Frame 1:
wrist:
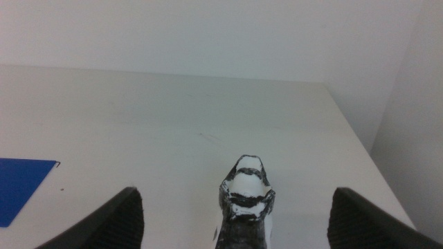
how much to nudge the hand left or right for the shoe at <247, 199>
1.5 centimeters to the right
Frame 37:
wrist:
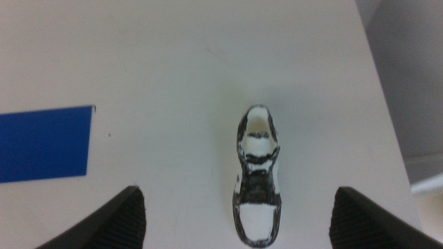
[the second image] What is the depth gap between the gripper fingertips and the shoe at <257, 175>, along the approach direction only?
18.4 centimeters
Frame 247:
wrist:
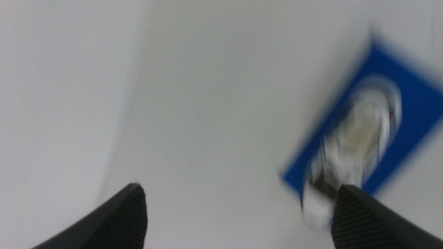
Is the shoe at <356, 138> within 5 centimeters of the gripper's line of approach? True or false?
false
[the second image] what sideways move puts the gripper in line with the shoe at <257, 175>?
3.2 centimeters to the right
